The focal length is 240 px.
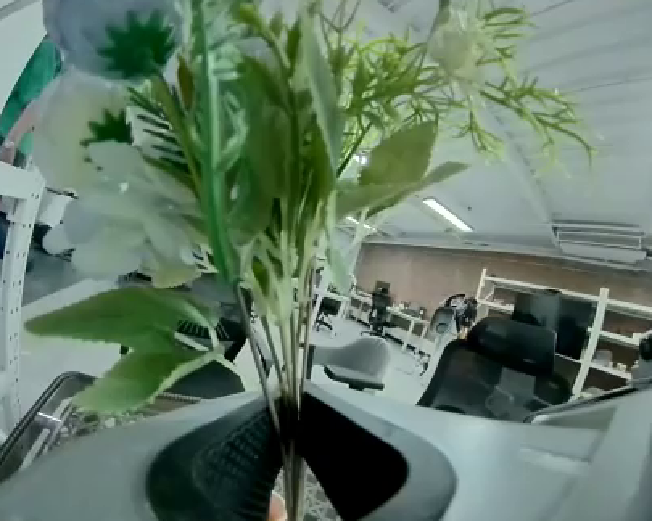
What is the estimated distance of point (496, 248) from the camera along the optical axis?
14.758 feet

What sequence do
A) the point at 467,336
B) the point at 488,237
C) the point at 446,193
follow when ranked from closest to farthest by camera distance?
1. the point at 467,336
2. the point at 446,193
3. the point at 488,237

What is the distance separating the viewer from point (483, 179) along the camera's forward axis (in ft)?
9.956

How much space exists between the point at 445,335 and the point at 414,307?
4.291 ft

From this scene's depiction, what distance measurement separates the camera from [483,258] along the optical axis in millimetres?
4677

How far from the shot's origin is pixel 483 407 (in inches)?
29.33

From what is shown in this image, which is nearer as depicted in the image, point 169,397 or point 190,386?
point 169,397

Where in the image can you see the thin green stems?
(284, 362)

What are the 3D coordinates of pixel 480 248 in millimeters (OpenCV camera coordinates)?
(3214, -267, 4776)

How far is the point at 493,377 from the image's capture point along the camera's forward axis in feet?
2.651

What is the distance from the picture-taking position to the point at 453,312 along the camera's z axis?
413.3cm

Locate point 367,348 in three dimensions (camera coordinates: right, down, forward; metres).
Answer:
(0.225, 0.453, 1.227)

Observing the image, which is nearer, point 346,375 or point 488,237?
point 346,375

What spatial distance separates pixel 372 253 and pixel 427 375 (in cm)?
326.2

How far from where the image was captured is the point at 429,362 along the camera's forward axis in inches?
161.07

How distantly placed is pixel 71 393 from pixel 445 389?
1.181 m

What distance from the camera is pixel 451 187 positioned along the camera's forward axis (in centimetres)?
355.2

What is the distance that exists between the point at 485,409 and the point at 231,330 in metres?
1.131
